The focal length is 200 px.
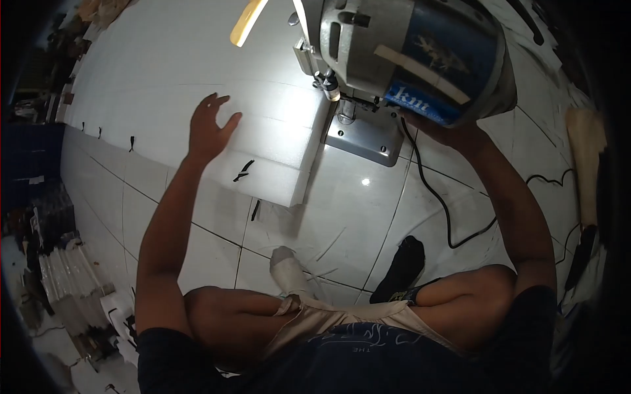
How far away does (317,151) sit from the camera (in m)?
0.53

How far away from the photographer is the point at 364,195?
1.733ft

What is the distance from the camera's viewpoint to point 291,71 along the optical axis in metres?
0.39

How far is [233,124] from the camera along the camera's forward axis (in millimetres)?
366

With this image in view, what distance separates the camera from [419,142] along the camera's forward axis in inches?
18.76

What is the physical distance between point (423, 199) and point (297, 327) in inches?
17.68

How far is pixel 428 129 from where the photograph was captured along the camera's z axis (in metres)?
0.25

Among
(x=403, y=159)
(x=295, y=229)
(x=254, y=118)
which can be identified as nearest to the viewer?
(x=254, y=118)

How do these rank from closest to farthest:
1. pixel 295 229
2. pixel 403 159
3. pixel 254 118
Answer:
pixel 254 118
pixel 403 159
pixel 295 229

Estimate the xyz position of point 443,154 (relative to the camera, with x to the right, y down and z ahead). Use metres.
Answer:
(0.402, -0.128, 0.472)

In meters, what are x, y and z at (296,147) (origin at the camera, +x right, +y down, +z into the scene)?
(-0.015, -0.105, 0.407)

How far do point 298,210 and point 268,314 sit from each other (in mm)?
318

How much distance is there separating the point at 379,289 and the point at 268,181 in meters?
0.44

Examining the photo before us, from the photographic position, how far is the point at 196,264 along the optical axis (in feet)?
2.17

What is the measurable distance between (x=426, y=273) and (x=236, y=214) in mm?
615

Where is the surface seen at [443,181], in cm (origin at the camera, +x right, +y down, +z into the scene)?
(39.8, -5.1, 47.5)

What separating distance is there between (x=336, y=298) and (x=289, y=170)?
423 millimetres

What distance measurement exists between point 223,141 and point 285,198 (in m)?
0.18

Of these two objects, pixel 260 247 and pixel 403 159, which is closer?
pixel 403 159

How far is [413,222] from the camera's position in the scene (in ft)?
1.64

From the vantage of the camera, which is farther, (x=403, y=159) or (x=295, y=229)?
(x=295, y=229)

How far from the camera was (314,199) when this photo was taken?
55.3 centimetres
